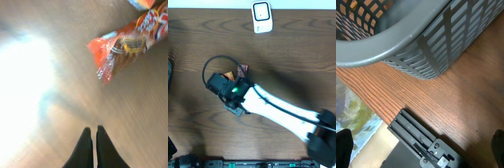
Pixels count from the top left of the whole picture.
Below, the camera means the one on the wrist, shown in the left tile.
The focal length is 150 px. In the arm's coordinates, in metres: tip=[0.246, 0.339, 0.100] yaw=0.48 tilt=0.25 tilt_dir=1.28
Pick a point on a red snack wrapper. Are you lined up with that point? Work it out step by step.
Red snack wrapper: pixel (153, 28)
Where the gripper would land: (76, 89)
Offset right in the image ≈ 0.085 m
Offset up in the image ≈ 0.075 m
Image right, in the arm's axes = (cos(yaw), sin(yaw)) = (cos(0.48), sin(0.48)) = (0.887, 0.462)
Image up, in the arm's axes = (-sin(yaw), cos(yaw)) = (-0.462, 0.887)
Move = offset right * image right + offset up * image up = 0.085 * (0.887, 0.462) + 0.075 * (-0.462, 0.887) = (0.041, 0.106) m
New position = tip + move = (0.246, 0.339) + (0.041, 0.106) = (0.287, 0.445) m
Length of the move = sqrt(0.041^2 + 0.106^2) = 0.114 m
Lined up (within 0.02 m)? 0.114 >= 0.02, so no
